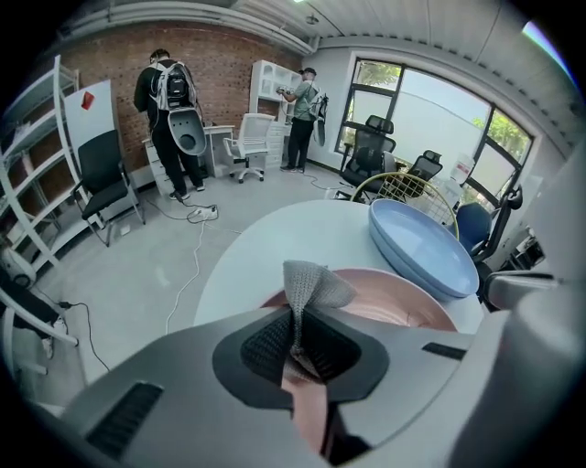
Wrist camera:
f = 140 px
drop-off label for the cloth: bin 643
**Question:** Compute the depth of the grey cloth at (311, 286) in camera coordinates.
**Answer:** 8.7 centimeters.

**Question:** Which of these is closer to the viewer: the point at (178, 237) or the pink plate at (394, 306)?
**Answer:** The pink plate at (394, 306).

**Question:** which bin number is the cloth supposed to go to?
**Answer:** bin 643

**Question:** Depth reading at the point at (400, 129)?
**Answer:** 168.6 centimeters.

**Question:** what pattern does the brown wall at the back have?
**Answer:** a brick pattern

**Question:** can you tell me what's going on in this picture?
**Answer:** a gripper holds a grey cloth over a round white table with pink and blue dishes, while two people with backpacks stand at the back of an office.

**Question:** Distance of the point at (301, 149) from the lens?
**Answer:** 213.3 centimeters.

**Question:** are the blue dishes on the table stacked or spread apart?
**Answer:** stacked

